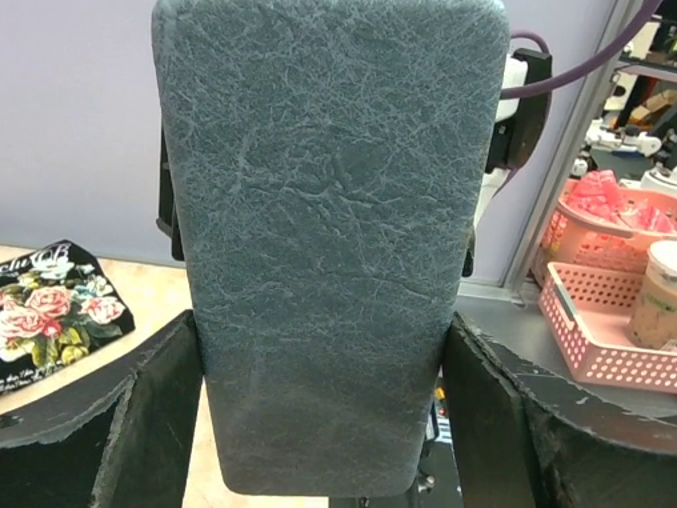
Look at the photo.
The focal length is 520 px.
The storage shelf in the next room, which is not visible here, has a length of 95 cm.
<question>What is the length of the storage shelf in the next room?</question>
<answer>The storage shelf in the next room is 95 cm long.</answer>
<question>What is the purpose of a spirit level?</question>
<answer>A spirit level is used to check whether a surface is horizontal or vertical.</answer>
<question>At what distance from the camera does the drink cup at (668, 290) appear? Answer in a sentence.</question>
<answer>The distance between the lens and the drink cup at (668, 290) is 80.1 cm.</answer>
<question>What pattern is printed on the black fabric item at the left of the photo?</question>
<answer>The black fabric item is printed with a pattern of roses and leaves.</answer>
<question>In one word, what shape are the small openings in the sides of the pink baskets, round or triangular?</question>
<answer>Round</answer>
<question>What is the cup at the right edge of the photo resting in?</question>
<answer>The cup is resting in a pink perforated basket.</answer>
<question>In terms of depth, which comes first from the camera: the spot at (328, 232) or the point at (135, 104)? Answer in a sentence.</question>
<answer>Looking at the spot at (328, 232) and the point at (135, 104), the camera sits closer to the spot at (328, 232).</answer>
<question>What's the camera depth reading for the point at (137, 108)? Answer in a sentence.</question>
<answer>From the viewpoint of this photo, the point at (137, 108) is 78.6 cm away.</answer>
